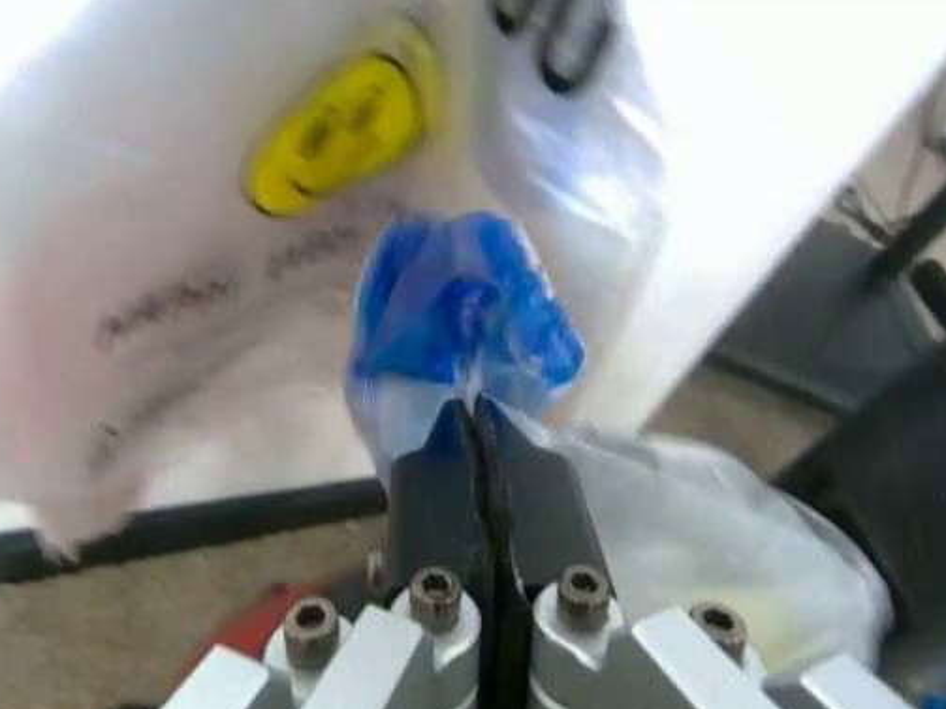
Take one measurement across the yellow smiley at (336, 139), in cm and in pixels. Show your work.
Actual span ≈ 10.1 cm
Edge pixels: (256, 205), (436, 57)
Apparent span = √((436 - 256)² + (205 - 57)²) = 233 px
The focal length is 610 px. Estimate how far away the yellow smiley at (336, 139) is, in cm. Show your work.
Depth = focal length × actual span / apparent span = 610 × 10.1 / 233 = 26.4 cm
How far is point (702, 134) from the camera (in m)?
0.43
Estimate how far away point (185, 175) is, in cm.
21.8
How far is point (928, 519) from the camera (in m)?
0.61
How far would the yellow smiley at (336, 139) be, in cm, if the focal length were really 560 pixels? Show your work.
Depth = focal length × actual span / apparent span = 560 × 10.1 / 233 = 24.3 cm
